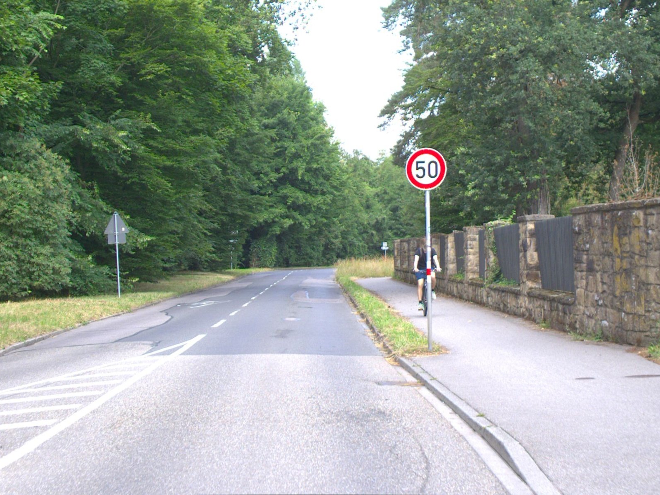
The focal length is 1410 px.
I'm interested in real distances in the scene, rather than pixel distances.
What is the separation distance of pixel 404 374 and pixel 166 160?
36.0 m

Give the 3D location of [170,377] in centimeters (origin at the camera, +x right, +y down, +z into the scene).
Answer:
(-184, 149, 1628)

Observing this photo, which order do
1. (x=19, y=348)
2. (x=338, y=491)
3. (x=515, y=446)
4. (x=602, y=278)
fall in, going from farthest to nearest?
(x=19, y=348), (x=602, y=278), (x=515, y=446), (x=338, y=491)

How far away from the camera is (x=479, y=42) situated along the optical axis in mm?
45477

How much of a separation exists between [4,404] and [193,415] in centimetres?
229

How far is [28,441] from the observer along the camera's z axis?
34.6ft

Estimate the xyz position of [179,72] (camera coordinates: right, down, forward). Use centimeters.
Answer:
(-661, -764, 6190)

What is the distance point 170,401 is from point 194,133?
162ft

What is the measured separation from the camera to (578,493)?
842cm

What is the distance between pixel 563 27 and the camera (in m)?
45.1

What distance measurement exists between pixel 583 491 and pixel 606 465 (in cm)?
76

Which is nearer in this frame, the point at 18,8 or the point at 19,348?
the point at 19,348

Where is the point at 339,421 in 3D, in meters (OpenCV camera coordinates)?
(0.08, 1.46, 11.95)

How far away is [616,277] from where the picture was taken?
67.8 feet

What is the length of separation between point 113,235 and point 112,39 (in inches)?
275

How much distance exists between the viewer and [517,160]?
153 feet

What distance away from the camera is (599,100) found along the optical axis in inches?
1771

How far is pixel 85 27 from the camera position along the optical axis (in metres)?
51.5

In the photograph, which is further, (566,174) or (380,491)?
(566,174)

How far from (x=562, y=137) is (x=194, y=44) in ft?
54.5

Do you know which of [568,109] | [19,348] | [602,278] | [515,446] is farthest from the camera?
[568,109]

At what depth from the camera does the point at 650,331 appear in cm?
1927
